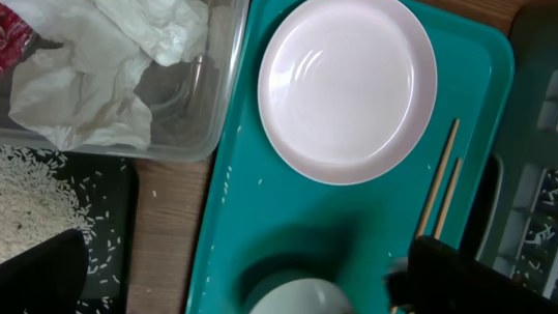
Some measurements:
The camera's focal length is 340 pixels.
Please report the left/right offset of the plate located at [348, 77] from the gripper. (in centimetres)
9.8 cm to the right

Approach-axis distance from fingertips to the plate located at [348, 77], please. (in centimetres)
25.1 cm

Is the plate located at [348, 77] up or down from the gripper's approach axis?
down

